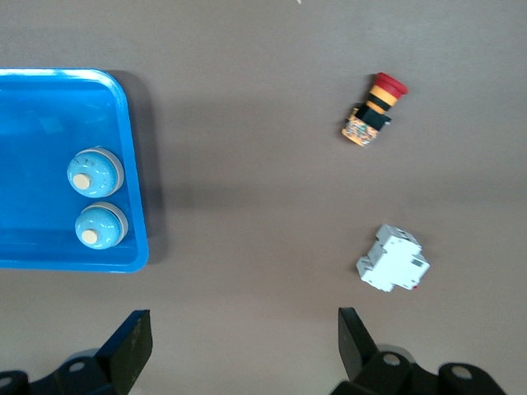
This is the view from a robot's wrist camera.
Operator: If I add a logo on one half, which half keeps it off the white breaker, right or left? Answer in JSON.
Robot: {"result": "left"}
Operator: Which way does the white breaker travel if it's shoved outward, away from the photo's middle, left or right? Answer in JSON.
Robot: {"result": "right"}
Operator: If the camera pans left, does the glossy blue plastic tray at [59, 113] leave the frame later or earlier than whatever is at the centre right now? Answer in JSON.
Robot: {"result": "later"}
